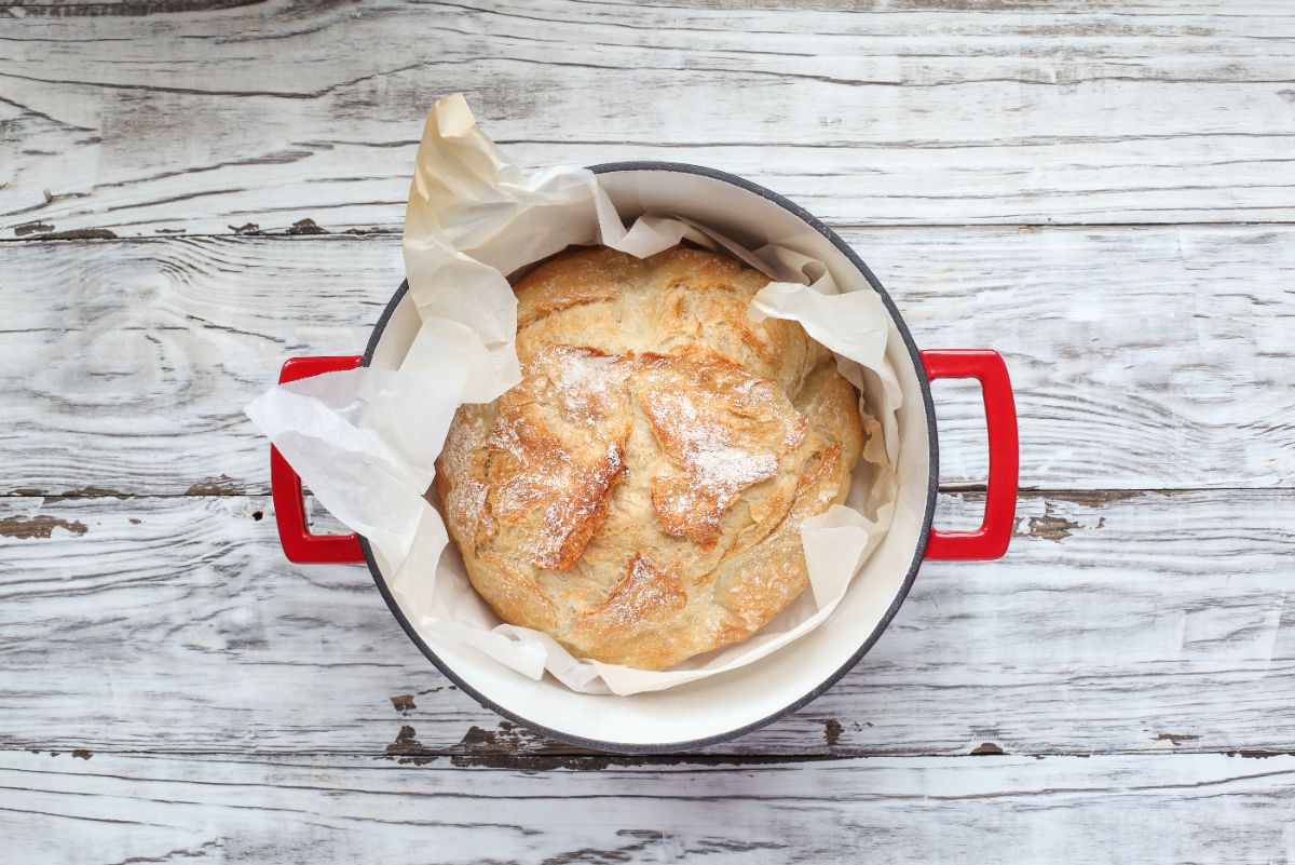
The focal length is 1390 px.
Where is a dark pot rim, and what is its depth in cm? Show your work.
Location: (888, 612)
Opposite edges: (551, 737), (847, 245)
Apparent size = sqrt((847 - 551)**2 + (737 - 245)**2) = 574 px
Actual size ~ 25.0 cm
Distance = focal length * actual size / apparent size = 1390 * 25.0 / 574 = 60.5 cm
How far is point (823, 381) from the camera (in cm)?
66.7
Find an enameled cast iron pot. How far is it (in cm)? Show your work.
Location: (861, 597)
Opposite edges: (410, 633), (1006, 375)
Apparent size = sqrt((1006 - 410)**2 + (633 - 375)**2) = 649 px
Actual size ~ 29.6 cm
Distance = focal length * actual size / apparent size = 1390 * 29.6 / 649 = 63.4 cm
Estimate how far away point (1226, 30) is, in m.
0.744
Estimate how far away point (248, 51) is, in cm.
74.5
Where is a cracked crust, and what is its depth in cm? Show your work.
Location: (646, 460)
Opposite edges: (553, 635), (751, 270)
Apparent size = sqrt((751 - 553)**2 + (635 - 270)**2) = 415 px
Actual size ~ 19.3 cm
Distance = focal length * actual size / apparent size = 1390 * 19.3 / 415 = 64.6 cm
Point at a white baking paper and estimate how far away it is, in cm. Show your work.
Location: (479, 364)
Opposite edges: (261, 395), (894, 473)
Apparent size = sqrt((894 - 261)**2 + (473 - 395)**2) = 638 px
Actual size ~ 28.8 cm
Distance = focal length * actual size / apparent size = 1390 * 28.8 / 638 = 62.7 cm
